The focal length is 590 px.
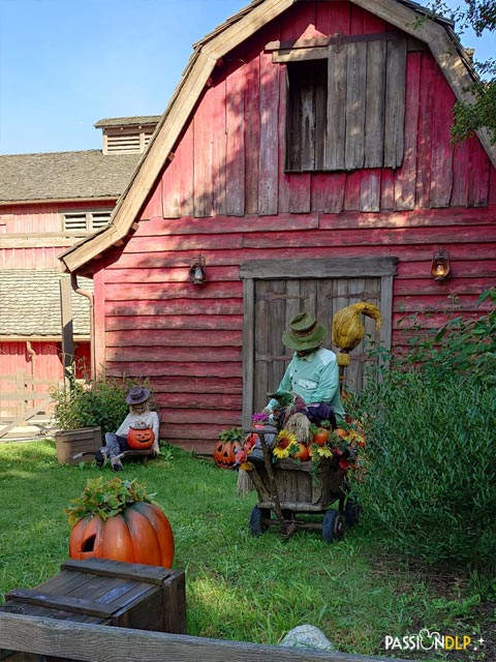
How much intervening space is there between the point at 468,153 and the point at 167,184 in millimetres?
4273

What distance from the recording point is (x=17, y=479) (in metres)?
7.71

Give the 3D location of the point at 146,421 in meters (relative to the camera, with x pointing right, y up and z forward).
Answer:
(-1.47, -1.30, 8.49)

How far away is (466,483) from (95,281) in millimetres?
7144

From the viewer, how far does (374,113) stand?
805 cm

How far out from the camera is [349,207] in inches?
326

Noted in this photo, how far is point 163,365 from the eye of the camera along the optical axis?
907 cm

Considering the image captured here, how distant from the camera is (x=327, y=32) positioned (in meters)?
8.24

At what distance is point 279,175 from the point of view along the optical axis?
8.45 m

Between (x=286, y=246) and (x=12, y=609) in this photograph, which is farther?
(x=286, y=246)

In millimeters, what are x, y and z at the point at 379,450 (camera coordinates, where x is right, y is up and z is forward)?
(963, -872, 4309)

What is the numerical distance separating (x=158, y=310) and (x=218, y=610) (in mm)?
6029

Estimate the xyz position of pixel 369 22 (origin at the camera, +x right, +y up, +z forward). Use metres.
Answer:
(1.66, 4.23, 8.09)

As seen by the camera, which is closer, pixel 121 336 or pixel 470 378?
pixel 470 378

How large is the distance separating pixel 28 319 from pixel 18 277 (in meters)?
2.59

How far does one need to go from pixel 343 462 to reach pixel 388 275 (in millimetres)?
4018

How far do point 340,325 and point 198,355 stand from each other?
386 centimetres

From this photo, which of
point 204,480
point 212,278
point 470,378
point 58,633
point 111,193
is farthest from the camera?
point 111,193

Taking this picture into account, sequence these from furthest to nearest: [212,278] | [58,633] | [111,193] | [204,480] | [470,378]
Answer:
[111,193]
[212,278]
[204,480]
[470,378]
[58,633]

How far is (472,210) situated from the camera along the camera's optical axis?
25.6ft

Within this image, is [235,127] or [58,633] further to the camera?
[235,127]

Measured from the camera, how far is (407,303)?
8047 millimetres

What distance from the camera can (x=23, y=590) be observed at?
9.23ft
